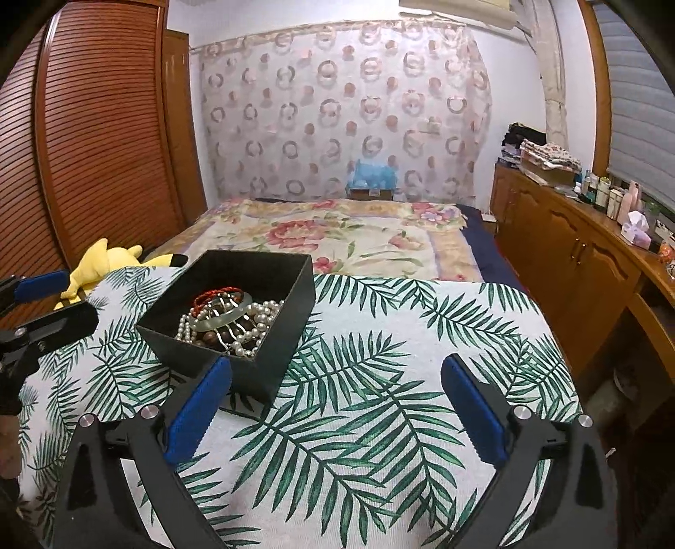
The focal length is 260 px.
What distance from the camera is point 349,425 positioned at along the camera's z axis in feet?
0.548

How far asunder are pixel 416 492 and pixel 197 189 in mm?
2439

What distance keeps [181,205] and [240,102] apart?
1113 millimetres

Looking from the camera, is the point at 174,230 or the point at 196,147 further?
the point at 196,147

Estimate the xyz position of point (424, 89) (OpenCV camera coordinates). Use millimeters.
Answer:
(639, -1410, 1408)

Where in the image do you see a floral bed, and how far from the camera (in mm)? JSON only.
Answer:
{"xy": [337, 236], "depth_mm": 1057}

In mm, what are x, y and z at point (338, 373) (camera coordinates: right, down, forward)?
(2, 73, 205)

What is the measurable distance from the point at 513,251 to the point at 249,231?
5.468 ft

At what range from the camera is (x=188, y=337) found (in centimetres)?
21.2

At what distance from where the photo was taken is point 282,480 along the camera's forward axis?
0.438 feet

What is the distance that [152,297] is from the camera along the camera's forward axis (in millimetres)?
298

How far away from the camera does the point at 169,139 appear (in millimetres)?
986

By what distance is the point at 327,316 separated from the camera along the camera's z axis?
260mm

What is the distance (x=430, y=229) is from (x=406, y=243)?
7.61 inches

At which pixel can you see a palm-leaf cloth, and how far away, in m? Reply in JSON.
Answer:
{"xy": [379, 359], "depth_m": 0.214}

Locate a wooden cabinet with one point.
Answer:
(561,253)

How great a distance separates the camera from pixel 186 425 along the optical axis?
0.215ft

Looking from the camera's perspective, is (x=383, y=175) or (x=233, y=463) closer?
(x=233, y=463)

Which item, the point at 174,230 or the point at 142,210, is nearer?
the point at 142,210

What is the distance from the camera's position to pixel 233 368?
0.526 ft
